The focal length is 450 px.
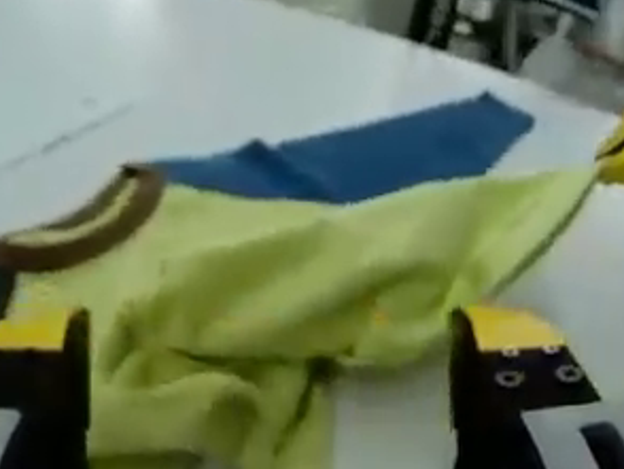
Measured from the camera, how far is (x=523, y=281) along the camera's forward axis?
0.958 ft

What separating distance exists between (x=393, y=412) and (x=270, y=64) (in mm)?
425

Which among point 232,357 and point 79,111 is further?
point 79,111

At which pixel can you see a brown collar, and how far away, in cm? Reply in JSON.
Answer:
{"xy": [68, 236], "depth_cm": 24.1}

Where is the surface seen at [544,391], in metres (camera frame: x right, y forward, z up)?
(0.047, 0.080, -0.034)

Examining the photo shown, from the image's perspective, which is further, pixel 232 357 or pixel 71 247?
pixel 71 247

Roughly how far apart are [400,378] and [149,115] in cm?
31.4

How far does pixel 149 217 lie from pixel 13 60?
0.349m

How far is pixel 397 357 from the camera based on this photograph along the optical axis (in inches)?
7.61

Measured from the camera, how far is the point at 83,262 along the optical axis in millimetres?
234

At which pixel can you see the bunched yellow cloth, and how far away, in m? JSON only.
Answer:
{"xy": [206, 325], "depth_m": 0.179}

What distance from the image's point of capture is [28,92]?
0.380 meters

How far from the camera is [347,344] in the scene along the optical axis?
0.193 metres

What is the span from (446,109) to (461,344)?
0.426 meters

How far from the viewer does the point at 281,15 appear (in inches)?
26.58

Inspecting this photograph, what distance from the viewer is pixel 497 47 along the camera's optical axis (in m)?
1.861

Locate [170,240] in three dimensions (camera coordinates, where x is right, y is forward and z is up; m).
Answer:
(-0.083, 0.261, -0.006)

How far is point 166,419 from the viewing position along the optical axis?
152 mm
